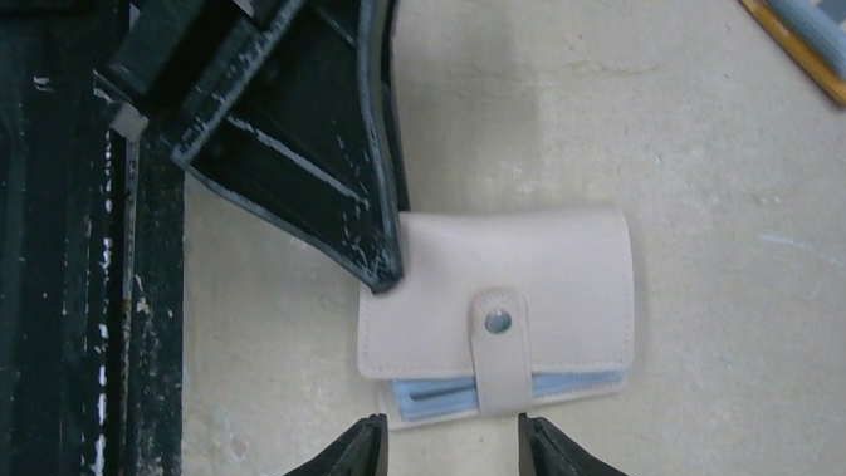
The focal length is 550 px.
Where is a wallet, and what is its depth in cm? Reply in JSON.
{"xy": [497, 335], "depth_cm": 19.8}
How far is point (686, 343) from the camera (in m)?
0.229
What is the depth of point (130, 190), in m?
0.253
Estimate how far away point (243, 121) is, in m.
0.158
